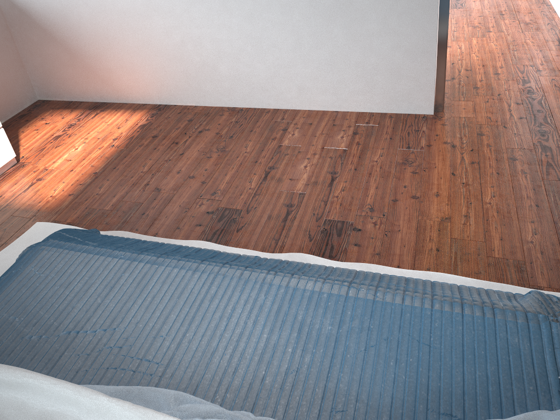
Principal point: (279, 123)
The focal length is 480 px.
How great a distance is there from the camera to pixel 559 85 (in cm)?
298

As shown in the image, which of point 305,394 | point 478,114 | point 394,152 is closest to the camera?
point 305,394

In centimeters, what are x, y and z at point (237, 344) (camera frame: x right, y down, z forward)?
(-12, 61, 131)

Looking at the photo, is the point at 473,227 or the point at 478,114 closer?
the point at 473,227

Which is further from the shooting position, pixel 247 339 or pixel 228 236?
pixel 228 236

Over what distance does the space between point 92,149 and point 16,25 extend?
1.24 m

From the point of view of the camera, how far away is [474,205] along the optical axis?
2115mm

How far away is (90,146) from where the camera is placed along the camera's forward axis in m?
3.02

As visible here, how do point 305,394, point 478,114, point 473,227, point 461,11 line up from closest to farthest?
point 305,394 < point 473,227 < point 478,114 < point 461,11

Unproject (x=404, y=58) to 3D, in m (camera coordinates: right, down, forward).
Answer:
(0.71, -0.37, 2.73)

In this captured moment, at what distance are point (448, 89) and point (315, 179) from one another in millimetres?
1241

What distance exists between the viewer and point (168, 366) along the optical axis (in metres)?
1.28

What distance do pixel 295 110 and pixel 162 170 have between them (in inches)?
37.2

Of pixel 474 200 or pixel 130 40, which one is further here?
pixel 130 40

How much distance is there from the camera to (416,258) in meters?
1.89

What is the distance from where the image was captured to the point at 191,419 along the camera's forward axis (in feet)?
3.51

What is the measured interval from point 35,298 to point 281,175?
1.27 metres

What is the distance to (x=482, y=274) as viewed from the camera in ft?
5.86

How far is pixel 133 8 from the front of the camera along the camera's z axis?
310 centimetres

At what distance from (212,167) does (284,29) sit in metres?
0.92

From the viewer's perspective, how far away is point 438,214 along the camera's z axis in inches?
82.5

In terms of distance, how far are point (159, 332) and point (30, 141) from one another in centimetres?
228

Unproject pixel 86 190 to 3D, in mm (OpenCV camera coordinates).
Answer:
(-1052, 364, 2589)
